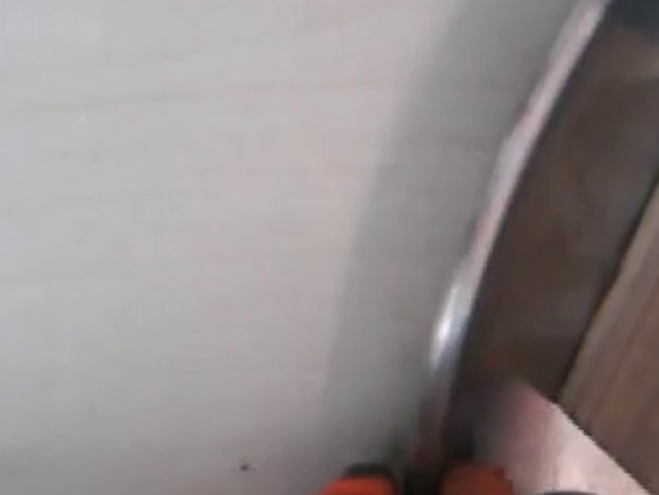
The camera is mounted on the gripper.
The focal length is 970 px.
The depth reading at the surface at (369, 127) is 5.2 inches.
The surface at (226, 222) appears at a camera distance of 5.1 inches.
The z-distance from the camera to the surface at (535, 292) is 5.1 inches.
